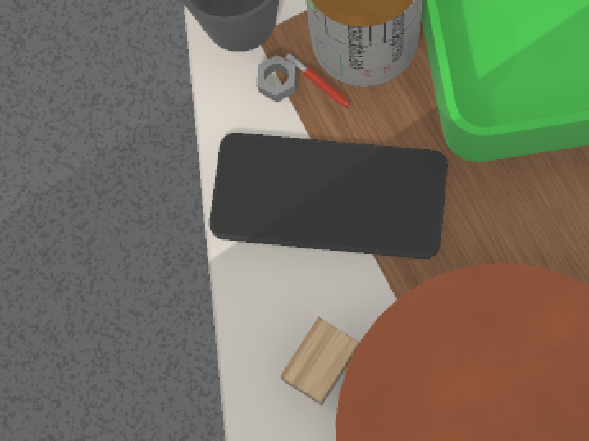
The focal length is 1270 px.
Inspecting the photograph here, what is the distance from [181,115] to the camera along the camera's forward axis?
1.743 m

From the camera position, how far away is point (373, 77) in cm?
84.8

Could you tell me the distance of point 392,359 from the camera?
2.648 ft

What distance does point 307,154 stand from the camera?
0.850 meters

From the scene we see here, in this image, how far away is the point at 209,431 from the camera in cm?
162.8

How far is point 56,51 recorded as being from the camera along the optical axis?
5.839 feet

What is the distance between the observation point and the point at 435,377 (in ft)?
2.657

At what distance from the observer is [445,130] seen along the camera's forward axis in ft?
2.756

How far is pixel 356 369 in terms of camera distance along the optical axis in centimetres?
80.3
